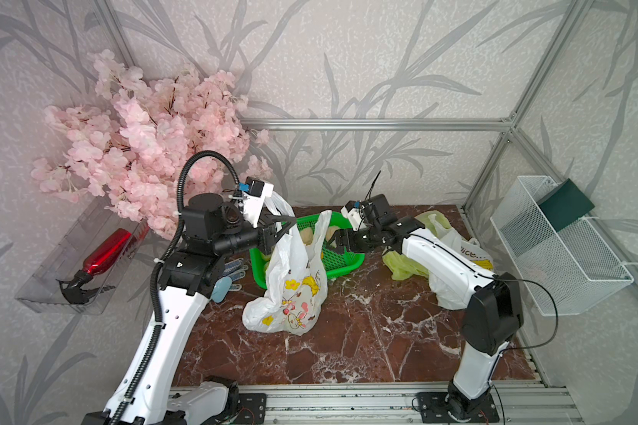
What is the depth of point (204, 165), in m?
0.710
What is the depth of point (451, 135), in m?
1.026
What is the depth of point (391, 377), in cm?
80.4
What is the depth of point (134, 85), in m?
0.670
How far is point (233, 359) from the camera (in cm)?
83.6
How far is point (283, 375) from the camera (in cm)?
80.7
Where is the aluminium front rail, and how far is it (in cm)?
(523, 407), 76.4 cm
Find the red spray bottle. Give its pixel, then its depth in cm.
(77, 292), 59.7 cm
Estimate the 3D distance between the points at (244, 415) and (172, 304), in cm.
47.4
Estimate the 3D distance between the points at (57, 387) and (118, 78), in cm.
70.3
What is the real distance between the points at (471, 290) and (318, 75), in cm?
73.9
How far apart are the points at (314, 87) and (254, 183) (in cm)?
52.8
